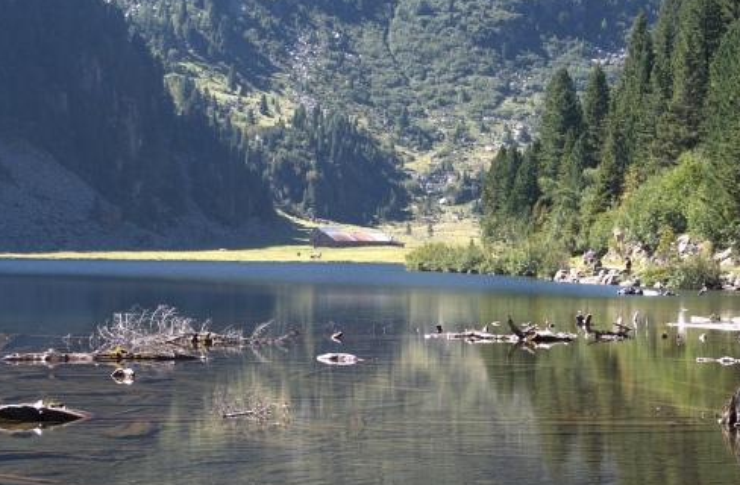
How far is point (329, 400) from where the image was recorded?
41.7 meters

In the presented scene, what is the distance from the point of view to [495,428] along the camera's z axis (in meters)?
36.1

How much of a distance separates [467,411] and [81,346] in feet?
89.2

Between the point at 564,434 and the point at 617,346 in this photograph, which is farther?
the point at 617,346

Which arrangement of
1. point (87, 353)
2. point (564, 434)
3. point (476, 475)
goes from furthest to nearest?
point (87, 353), point (564, 434), point (476, 475)

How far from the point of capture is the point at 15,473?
2848 centimetres

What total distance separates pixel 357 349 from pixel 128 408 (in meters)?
23.0

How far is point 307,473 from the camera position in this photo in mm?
29089

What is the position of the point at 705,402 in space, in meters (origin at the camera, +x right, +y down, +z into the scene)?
(11.37, 5.43, 40.93)

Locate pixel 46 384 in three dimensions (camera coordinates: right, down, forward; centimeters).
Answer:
(-1223, 536, 4467)

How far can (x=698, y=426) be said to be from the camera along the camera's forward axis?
36.0 metres

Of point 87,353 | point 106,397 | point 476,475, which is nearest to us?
point 476,475

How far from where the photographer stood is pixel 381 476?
29.1 meters

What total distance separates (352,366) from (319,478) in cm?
2449

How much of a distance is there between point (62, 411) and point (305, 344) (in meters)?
27.2

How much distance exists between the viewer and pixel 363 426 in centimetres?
3631

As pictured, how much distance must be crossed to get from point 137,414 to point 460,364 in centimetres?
1943

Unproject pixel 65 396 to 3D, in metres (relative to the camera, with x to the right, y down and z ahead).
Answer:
(-10.70, 5.42, 41.60)

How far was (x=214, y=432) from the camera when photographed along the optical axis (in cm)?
3450

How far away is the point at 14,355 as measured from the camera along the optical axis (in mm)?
52502

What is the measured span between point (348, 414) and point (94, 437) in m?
8.79

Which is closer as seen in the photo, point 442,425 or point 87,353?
point 442,425

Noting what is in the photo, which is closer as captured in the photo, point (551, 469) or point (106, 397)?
point (551, 469)
